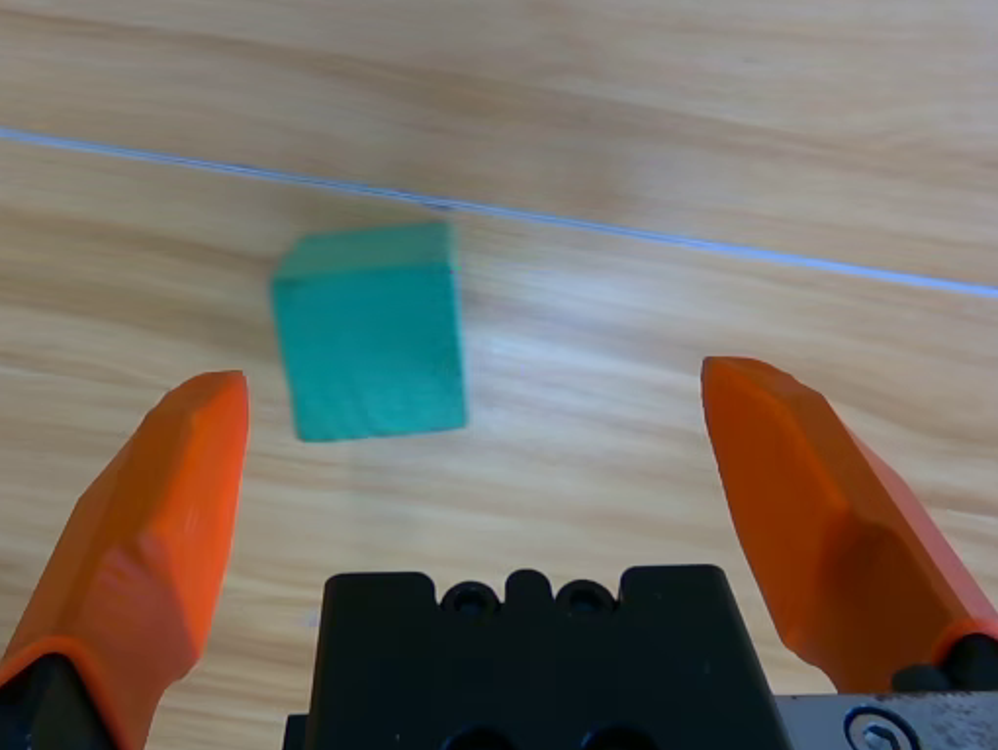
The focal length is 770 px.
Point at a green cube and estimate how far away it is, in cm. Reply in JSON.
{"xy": [368, 331], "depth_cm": 16.8}
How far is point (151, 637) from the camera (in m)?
0.097
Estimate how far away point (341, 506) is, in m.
0.233
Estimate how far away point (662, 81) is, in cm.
18.7
